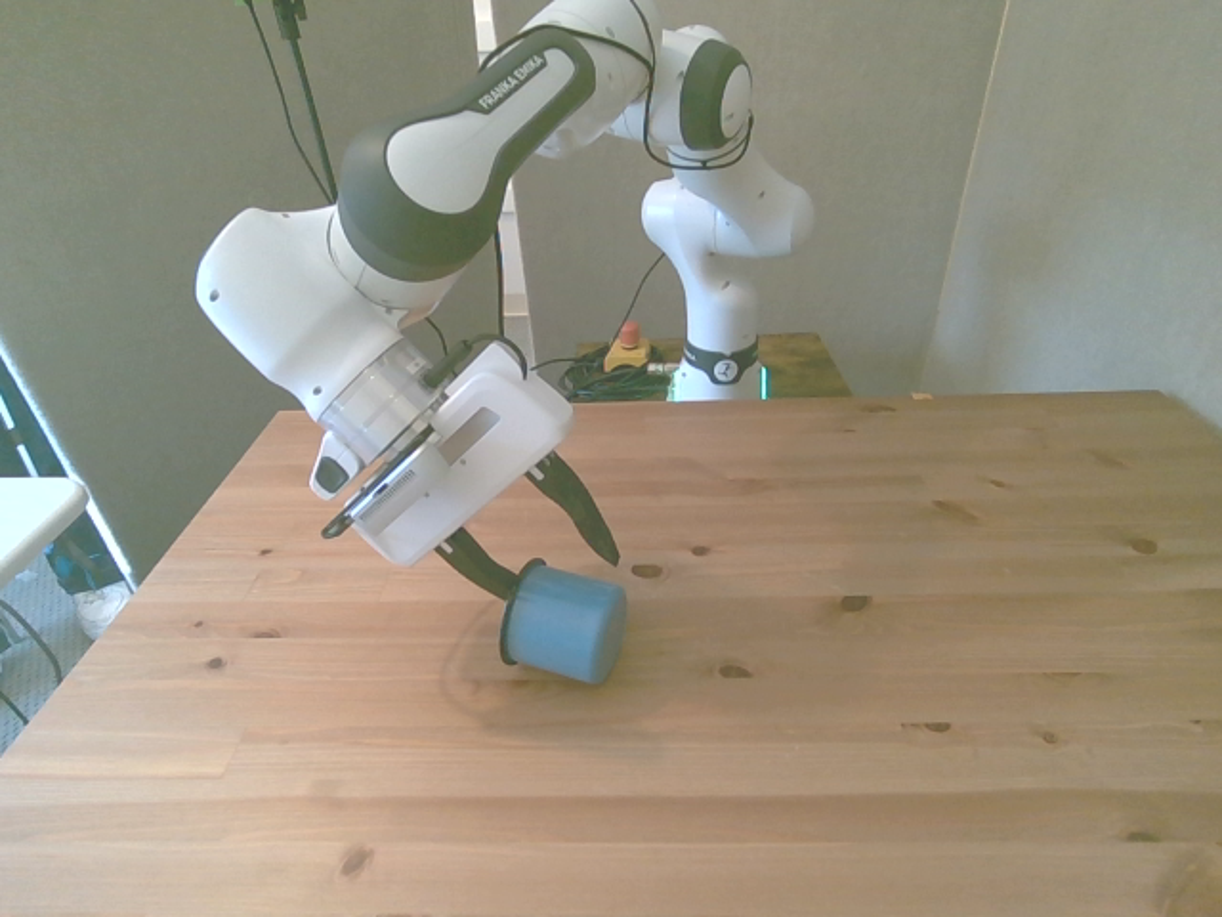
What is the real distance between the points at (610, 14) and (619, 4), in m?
0.021
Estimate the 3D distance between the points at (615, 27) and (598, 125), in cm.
14.7
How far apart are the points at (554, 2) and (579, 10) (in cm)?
2.2
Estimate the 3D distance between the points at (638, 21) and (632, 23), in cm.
1.5
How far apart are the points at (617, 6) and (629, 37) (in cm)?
2.6
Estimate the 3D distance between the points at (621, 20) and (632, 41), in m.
0.023
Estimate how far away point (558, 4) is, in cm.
63.2
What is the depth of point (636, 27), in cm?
68.3
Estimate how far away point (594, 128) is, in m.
0.808
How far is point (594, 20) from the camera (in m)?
0.637
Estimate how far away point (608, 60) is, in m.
0.647
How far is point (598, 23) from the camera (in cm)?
63.9
